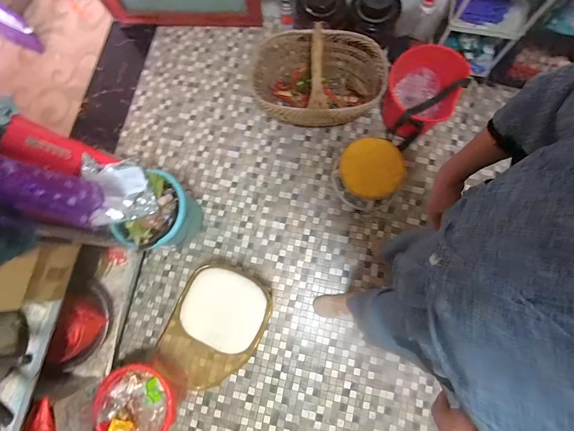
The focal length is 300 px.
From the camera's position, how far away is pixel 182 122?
4.767 ft

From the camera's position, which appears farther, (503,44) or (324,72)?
(324,72)

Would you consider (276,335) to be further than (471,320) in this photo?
Yes

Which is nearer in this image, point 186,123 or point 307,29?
point 307,29

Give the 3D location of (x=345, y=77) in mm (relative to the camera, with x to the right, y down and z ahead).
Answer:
(270, -635, 1362)

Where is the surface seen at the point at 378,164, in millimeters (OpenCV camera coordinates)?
(361, -201, 1165)

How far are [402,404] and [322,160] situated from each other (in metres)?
1.06

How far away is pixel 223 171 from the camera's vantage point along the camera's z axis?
1.40 metres

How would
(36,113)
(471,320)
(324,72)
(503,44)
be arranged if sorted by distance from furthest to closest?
(36,113), (324,72), (503,44), (471,320)

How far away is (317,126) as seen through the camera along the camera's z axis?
4.243ft

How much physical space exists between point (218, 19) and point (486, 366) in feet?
5.76

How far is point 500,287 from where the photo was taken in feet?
0.88

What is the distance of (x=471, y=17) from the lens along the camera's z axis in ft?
3.46

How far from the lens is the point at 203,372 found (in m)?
1.23

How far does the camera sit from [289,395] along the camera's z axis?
1.23m

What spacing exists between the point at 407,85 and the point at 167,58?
3.849ft

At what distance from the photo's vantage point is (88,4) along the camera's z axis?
4.992ft

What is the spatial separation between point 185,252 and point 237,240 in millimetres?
244

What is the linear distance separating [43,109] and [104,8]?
23.69 inches

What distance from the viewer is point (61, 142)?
1.00 m

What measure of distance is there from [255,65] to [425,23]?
2.448 feet

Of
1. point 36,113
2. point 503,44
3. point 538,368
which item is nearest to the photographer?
point 538,368

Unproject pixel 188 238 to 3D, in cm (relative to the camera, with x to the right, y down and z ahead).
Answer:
(-44.7, 10.3, 134.0)
